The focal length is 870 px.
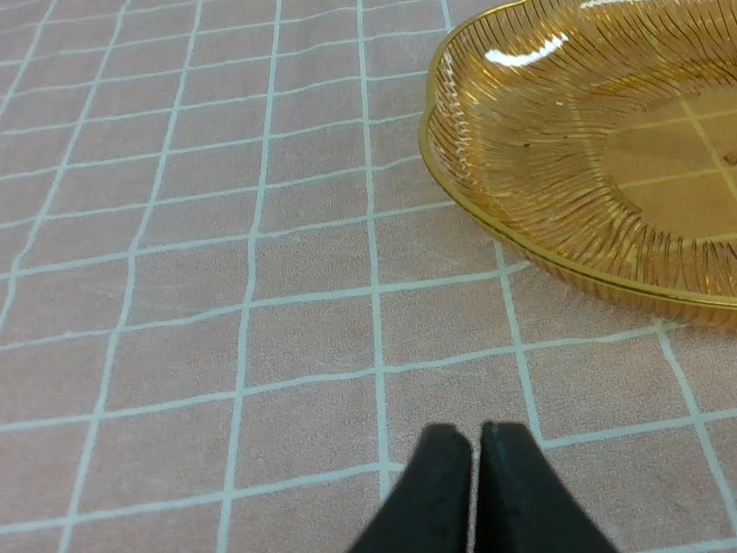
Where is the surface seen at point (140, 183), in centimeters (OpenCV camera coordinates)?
(-10.3, -4.3, 40.8)

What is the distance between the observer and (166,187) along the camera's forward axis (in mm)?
402

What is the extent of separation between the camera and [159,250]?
369 mm

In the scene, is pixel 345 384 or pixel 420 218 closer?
pixel 345 384

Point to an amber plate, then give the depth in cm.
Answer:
(508, 203), 34.3 cm

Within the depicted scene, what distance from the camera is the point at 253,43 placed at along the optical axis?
493 millimetres

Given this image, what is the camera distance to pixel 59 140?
447 mm

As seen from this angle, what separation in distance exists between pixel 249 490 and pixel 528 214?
14.9 centimetres

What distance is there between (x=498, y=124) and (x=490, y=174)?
33mm

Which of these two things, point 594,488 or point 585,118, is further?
point 585,118

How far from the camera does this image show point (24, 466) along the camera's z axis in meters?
0.297

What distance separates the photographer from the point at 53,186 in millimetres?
418

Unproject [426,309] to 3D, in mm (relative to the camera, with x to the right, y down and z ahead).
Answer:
(21, 12, 316)

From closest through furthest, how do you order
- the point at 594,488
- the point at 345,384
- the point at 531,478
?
the point at 531,478 → the point at 594,488 → the point at 345,384

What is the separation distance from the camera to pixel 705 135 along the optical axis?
361 mm

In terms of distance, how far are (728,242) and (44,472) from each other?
0.250 meters

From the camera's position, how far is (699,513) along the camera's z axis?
0.238m

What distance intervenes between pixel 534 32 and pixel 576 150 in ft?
0.216
